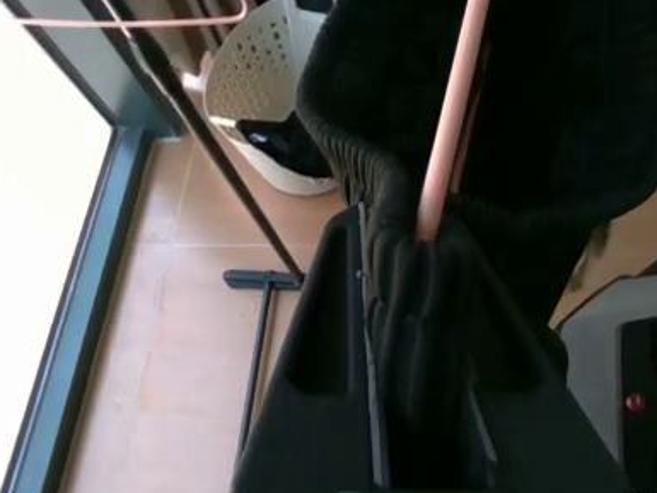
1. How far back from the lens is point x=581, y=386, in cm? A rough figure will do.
Its depth is about 94 cm.
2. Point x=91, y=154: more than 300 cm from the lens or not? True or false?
false
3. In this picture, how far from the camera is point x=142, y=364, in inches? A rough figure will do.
Point x=142, y=364 sits about 54 in away.
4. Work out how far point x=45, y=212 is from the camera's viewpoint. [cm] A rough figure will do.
That's 143 cm.
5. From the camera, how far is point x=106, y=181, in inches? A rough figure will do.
Roughly 63 in from the viewpoint.
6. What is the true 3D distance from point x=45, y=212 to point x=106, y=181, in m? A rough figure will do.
Roughly 0.22 m in a straight line.
